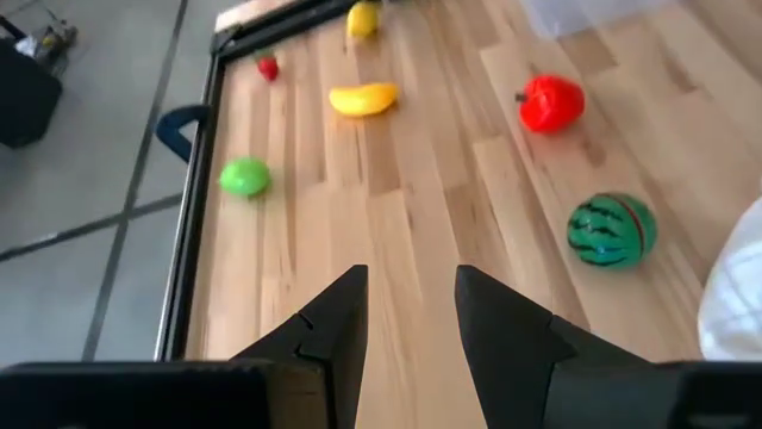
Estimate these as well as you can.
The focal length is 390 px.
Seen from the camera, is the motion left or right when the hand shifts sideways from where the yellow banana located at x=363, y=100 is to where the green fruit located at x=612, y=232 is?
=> right
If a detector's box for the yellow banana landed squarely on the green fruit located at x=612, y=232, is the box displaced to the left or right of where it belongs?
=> right
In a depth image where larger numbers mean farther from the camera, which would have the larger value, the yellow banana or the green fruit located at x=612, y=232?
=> the yellow banana
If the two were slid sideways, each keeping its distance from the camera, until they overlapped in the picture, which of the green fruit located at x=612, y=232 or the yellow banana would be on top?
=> the green fruit
